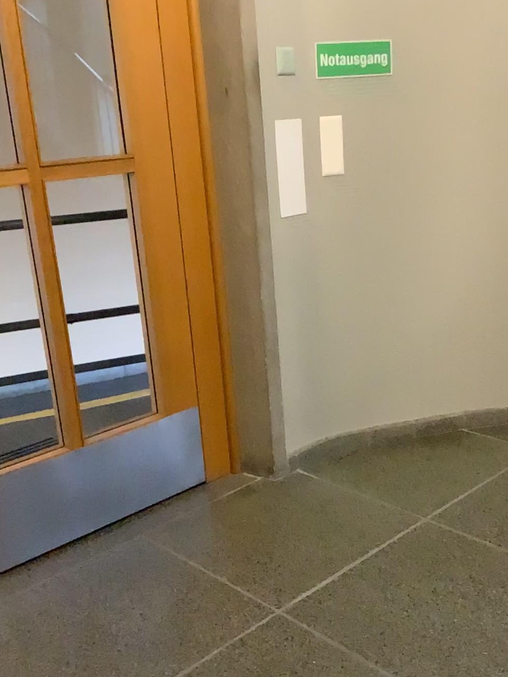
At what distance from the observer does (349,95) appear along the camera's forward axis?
3.01 m

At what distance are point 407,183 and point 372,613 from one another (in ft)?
5.43

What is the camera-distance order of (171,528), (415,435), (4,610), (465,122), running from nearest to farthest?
(4,610) < (171,528) < (465,122) < (415,435)

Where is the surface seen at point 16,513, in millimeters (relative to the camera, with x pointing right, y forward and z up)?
(-747, 2620, -551)

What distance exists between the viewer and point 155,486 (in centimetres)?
297

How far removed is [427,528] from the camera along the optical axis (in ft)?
8.73

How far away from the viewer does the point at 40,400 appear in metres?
3.65

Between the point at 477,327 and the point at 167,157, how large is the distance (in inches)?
56.9

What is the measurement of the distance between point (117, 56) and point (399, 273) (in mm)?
1331

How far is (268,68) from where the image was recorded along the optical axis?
9.40 ft

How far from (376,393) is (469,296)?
21.5 inches

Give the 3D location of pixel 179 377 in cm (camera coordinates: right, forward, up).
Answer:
(-27, 302, -14)

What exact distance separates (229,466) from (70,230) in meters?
1.30

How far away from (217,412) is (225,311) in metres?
0.39

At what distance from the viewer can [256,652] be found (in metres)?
2.11

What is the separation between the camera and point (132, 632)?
2.23 meters

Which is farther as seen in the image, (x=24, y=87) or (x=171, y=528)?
(x=171, y=528)

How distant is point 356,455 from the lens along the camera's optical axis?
10.6 feet

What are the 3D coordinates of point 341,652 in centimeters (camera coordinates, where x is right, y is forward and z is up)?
(22, 208, -81)

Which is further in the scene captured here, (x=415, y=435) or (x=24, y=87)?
(x=415, y=435)

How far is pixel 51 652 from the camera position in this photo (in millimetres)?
2178

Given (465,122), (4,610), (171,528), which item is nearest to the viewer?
(4,610)

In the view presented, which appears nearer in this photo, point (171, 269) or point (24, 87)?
point (24, 87)
